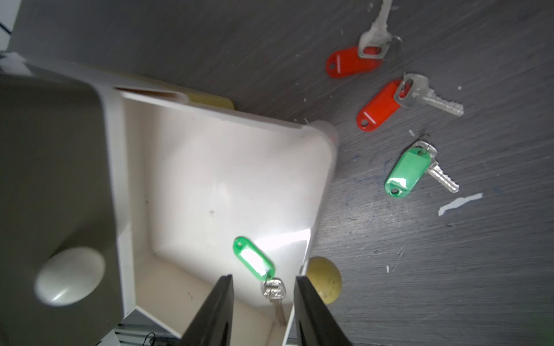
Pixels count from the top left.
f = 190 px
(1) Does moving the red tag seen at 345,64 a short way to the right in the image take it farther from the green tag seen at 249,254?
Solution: Yes.
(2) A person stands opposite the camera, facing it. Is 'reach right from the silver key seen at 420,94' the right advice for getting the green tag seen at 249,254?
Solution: Yes.
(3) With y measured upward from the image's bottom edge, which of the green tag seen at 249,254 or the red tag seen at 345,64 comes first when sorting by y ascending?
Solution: The green tag.
